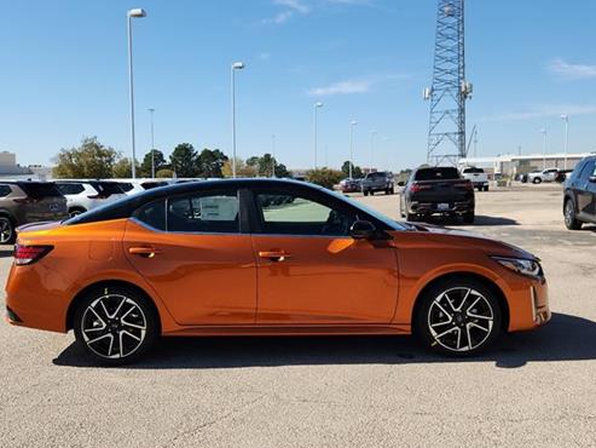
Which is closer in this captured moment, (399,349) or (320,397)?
(320,397)

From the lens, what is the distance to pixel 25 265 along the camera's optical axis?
4.80 meters

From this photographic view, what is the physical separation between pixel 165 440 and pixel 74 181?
16.4 meters

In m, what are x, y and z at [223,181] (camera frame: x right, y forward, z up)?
(-0.67, 5.14, 0.38)

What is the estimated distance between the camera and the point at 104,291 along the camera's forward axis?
4.77 meters

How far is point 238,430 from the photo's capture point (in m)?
3.63

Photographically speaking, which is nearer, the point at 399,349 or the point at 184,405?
the point at 184,405

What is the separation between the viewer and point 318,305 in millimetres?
4776

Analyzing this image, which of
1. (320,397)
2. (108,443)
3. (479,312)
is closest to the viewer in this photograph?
(108,443)

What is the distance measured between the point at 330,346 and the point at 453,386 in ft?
4.22

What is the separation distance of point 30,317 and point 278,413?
2365 millimetres

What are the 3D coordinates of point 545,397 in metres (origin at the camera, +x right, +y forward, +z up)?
(1.73, 4.14, -1.21)

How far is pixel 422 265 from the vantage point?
4812 millimetres

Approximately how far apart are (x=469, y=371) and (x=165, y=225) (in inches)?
108

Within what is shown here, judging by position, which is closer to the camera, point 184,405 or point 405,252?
point 184,405

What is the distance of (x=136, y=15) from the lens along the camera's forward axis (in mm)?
25724

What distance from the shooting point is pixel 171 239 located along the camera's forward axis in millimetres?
4802

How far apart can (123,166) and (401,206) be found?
5211 centimetres

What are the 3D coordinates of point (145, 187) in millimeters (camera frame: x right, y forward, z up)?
(-4778, 18042, 1154)

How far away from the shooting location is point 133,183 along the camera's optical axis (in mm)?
18844

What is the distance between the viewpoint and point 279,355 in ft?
16.7

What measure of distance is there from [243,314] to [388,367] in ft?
4.12

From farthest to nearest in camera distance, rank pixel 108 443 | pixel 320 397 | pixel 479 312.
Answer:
pixel 479 312, pixel 320 397, pixel 108 443
